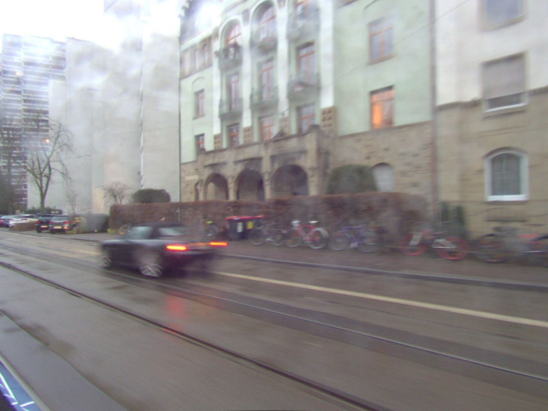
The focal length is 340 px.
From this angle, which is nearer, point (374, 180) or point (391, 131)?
point (374, 180)

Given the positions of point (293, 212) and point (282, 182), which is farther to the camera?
point (282, 182)

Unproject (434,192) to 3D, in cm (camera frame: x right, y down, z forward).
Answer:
(714, -54, 1525)

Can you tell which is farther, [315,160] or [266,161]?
[266,161]

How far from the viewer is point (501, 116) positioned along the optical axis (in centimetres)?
1385

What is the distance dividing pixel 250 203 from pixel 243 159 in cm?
338

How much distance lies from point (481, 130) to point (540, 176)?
280cm

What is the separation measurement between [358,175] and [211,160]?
12192 mm

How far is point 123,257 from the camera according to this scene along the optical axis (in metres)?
8.50

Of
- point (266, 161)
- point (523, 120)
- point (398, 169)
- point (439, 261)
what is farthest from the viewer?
point (266, 161)

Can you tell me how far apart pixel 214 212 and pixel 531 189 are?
1316cm

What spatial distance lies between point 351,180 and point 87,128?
47718 millimetres

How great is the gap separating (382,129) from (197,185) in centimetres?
1541

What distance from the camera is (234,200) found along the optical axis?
69.7ft

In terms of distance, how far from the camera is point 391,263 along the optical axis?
8.90 metres

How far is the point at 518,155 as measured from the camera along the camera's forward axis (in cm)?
1402

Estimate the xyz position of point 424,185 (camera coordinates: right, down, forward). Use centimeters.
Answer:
(689, -90, 1569)

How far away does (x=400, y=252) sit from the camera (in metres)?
10.4

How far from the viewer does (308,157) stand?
17.4 meters

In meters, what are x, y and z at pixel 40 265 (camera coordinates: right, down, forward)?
(-6.78, 1.68, 9.84)

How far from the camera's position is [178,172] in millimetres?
28524

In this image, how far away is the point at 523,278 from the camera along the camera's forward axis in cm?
834

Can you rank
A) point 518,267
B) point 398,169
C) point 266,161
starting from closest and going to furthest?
point 518,267
point 398,169
point 266,161
